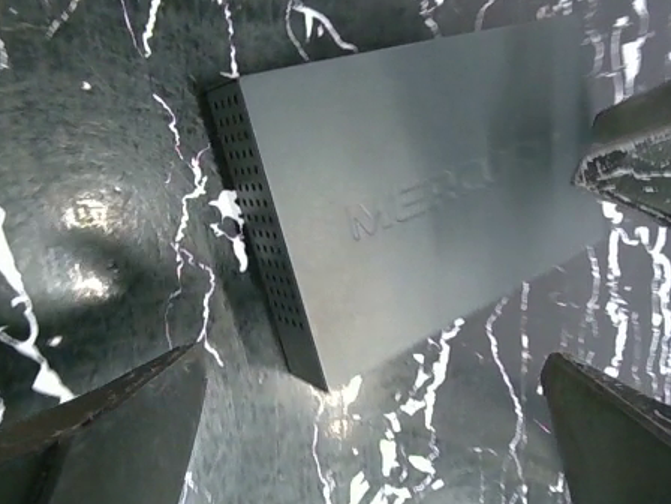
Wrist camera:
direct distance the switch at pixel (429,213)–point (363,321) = 4.5 cm
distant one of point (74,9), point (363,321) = point (363,321)
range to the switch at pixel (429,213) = 20.4 cm
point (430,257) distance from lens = 20.6 cm
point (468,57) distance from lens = 20.7 cm
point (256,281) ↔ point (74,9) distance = 9.2 cm
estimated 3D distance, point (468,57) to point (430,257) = 7.1 cm
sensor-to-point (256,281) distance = 19.9 cm
